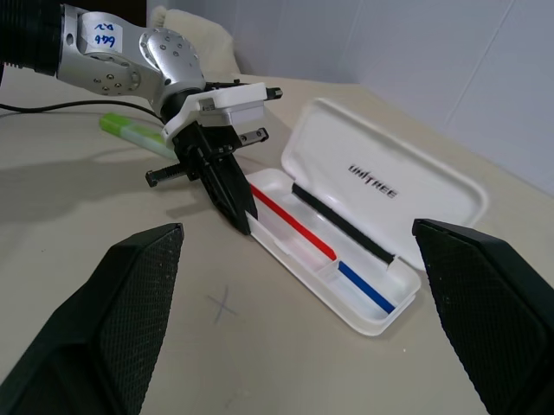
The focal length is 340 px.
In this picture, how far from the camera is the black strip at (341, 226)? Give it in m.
Close to 0.332 meters.
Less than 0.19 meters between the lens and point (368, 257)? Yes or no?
No
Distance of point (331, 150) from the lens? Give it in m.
Close to 0.357 meters.
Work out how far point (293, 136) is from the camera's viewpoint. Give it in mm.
378 millimeters from the camera.
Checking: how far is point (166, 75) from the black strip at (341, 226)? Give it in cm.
Close to 21.2 centimeters.
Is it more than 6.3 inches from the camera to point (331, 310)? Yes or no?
Yes
